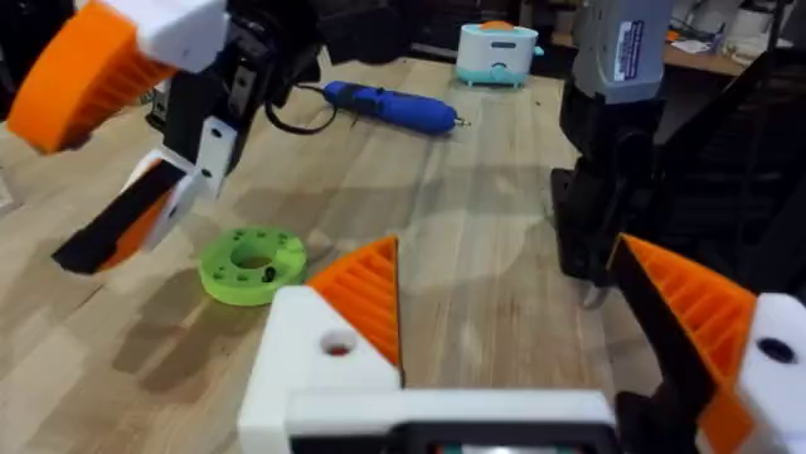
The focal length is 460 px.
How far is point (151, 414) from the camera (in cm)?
29.1
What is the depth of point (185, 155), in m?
0.29
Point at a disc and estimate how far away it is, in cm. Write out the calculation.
Location: (253, 262)
Endpoints: (199, 266), (305, 266)
Size in the image = 305 - 199 = 106 px
Physical size ≈ 8.5 cm
Distance from the camera = focal length × physical size / size in the image = 460 × 8.5 / 106 = 36.9 cm
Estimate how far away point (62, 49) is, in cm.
18.0
